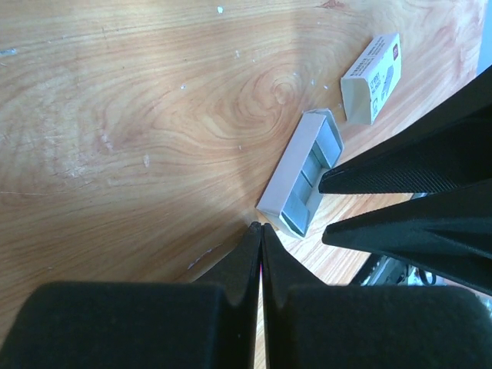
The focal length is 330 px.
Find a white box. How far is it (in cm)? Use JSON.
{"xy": [372, 68], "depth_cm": 18.4}
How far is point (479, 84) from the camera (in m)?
0.120
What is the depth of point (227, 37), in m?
0.118
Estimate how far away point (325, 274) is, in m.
0.227
